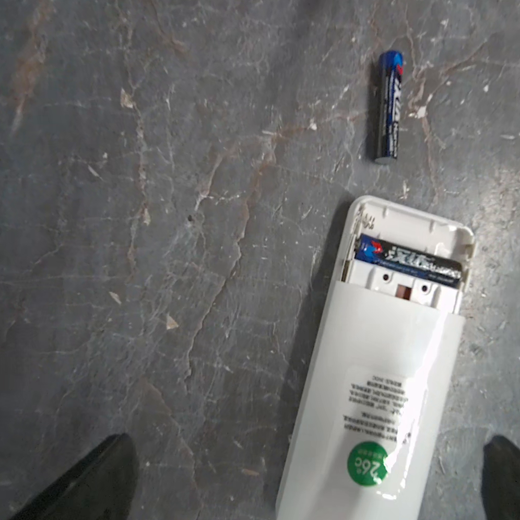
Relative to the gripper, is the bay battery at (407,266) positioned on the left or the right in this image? right
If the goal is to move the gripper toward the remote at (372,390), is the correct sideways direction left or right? right
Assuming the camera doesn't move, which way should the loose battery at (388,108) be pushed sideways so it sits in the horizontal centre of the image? left
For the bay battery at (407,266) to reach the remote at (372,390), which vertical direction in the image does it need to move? down
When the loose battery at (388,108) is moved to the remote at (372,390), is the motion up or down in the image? down
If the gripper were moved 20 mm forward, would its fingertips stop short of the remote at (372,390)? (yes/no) Yes
